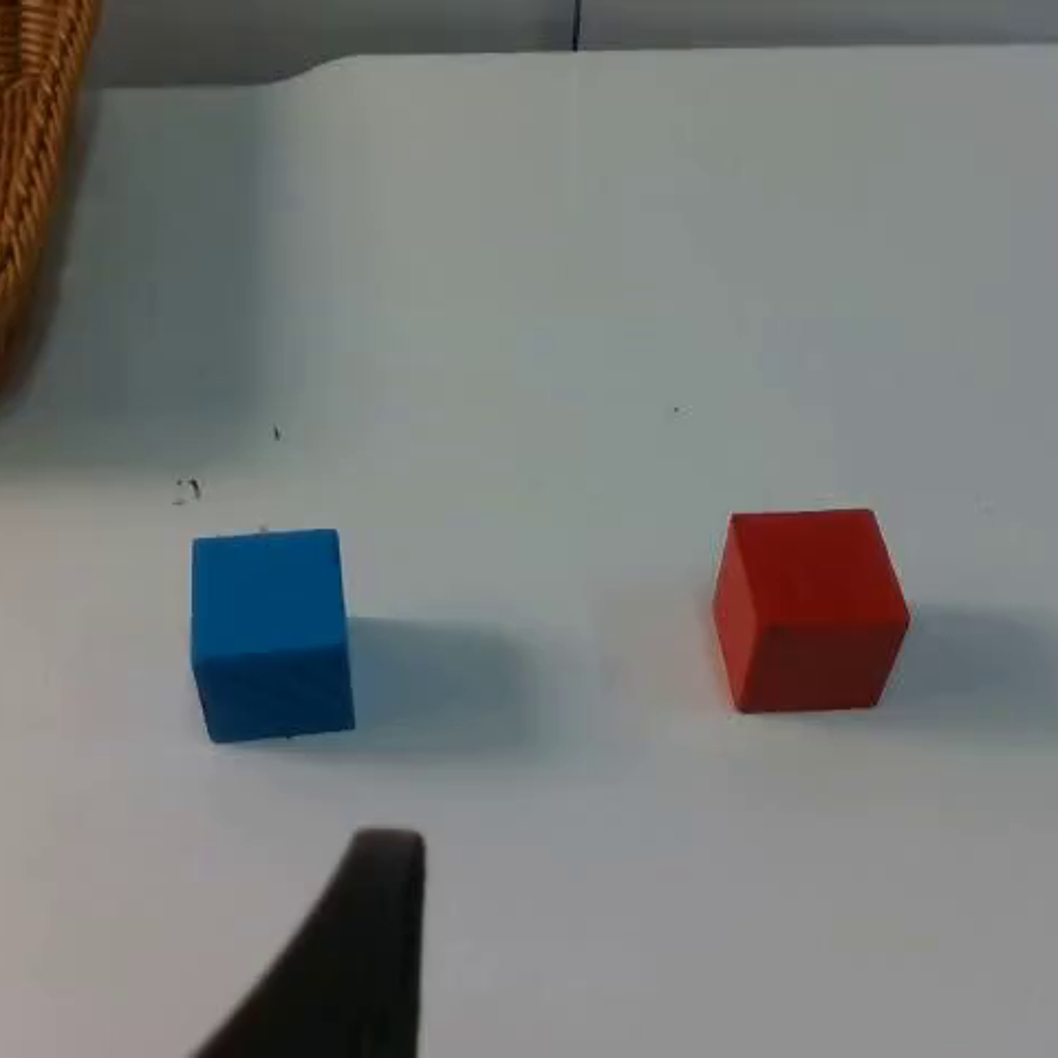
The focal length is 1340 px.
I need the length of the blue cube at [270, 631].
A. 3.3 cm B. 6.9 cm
B.
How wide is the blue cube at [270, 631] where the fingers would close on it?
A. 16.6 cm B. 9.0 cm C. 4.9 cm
C.
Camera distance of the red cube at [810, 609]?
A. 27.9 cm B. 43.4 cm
B.
